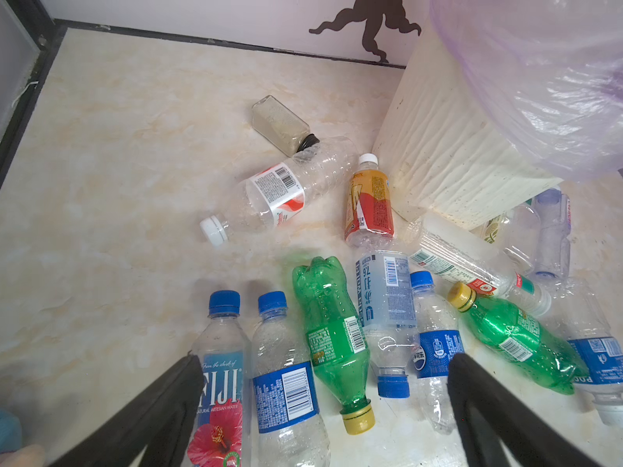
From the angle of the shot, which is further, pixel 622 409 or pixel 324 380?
pixel 622 409

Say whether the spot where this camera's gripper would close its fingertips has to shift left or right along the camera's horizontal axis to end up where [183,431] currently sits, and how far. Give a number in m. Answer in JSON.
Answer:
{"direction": "left", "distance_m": 0.048}

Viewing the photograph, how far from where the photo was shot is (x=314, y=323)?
10.45 inches

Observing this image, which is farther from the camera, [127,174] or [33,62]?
[33,62]

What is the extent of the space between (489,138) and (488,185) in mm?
64

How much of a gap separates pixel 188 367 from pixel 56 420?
9.92 inches

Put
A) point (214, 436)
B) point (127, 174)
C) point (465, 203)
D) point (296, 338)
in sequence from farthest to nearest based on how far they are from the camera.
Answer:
point (127, 174), point (465, 203), point (296, 338), point (214, 436)

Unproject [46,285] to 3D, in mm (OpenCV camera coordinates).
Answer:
(-270, 49, 279)

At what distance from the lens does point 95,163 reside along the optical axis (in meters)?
0.341

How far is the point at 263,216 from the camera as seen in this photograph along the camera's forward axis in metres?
0.305

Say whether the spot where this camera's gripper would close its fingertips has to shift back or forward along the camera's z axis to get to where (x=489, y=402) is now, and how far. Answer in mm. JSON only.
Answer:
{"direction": "back", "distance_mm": 26}

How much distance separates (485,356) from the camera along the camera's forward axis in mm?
336

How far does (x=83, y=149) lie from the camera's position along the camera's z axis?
34.5cm

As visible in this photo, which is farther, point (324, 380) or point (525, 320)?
point (525, 320)

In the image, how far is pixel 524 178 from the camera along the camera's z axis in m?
0.259

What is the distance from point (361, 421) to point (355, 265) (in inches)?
6.40

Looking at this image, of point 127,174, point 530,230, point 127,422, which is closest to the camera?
point 127,422

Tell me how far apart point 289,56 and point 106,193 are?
1.279 feet

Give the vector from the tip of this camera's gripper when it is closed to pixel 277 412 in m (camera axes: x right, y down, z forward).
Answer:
(-0.032, 0.093, 0.128)

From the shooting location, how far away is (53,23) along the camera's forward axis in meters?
0.435

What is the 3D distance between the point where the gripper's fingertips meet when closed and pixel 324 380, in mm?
184

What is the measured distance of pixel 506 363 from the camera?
0.338 metres

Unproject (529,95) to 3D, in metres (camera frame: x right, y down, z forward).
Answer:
(0.161, -0.096, 0.183)

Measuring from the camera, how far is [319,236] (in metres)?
0.360

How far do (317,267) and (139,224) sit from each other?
22.0 cm

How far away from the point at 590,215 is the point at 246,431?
2.238 feet

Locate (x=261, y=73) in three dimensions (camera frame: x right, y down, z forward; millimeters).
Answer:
(-89, -272, 467)
